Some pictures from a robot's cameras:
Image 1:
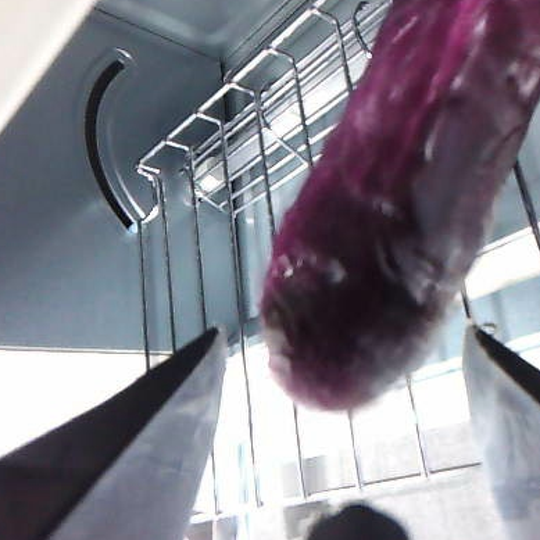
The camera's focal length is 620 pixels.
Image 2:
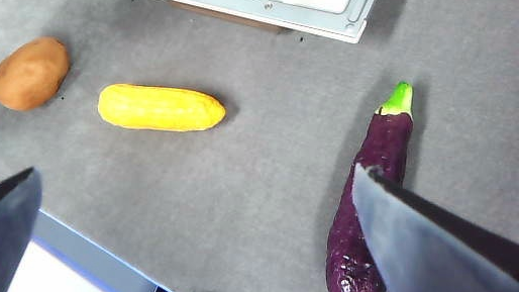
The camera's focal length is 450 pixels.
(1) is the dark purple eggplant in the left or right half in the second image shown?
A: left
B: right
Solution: B
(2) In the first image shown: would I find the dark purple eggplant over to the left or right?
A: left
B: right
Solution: B
